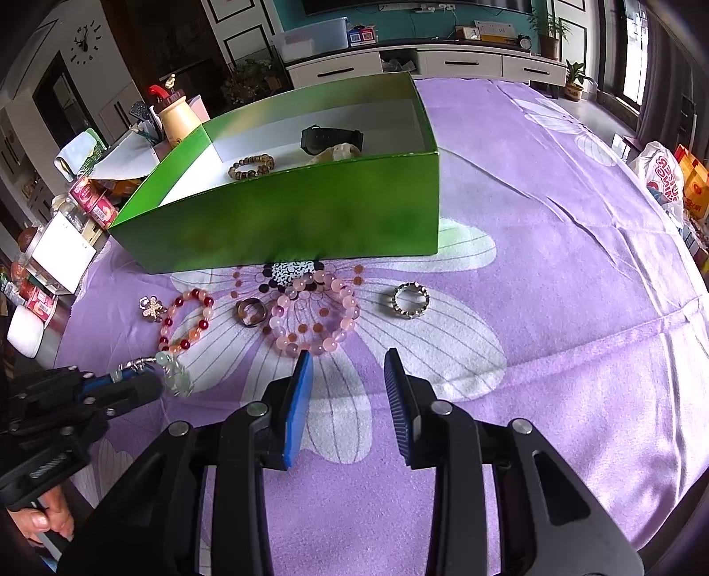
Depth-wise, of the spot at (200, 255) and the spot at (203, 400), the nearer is the spot at (203, 400).
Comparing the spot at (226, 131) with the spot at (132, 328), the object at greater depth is the spot at (226, 131).
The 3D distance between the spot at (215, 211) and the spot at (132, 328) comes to 15.8 cm.
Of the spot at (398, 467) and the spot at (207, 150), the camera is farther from the spot at (207, 150).
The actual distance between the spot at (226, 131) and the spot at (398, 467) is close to 39.3 cm.
